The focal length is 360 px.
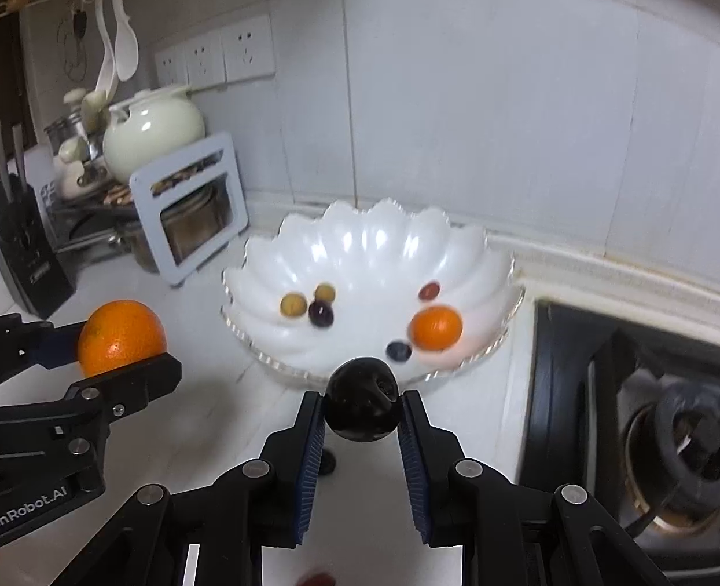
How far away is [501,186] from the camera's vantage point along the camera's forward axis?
1.281 ft

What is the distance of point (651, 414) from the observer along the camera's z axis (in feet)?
0.66

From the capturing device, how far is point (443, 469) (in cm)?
7.6

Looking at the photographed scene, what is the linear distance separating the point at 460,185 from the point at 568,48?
21.8 centimetres

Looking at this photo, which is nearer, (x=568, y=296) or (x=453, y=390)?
(x=453, y=390)

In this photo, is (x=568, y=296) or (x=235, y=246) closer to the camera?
(x=568, y=296)

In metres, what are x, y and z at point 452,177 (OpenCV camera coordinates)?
(0.112, -0.142, 0.410)

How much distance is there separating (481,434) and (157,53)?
2.338 feet

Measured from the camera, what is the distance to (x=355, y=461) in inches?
9.80

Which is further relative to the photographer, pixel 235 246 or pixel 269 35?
pixel 235 246

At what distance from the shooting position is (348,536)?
201mm

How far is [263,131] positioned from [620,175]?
477mm

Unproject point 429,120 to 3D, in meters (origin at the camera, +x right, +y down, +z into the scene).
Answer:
(0.081, -0.203, 0.379)

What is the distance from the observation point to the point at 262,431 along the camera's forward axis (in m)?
0.27

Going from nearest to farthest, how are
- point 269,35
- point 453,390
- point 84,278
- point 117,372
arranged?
1. point 117,372
2. point 453,390
3. point 269,35
4. point 84,278

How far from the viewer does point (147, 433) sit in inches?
10.46

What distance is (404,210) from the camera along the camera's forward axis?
465mm

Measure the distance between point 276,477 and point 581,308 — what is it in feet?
1.33

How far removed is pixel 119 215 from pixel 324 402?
0.48m

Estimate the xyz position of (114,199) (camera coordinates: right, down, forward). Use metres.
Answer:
(-0.344, -0.134, 0.403)

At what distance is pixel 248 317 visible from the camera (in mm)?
318

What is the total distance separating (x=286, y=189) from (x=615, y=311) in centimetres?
49.0

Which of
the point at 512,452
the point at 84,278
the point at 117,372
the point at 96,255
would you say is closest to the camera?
the point at 117,372
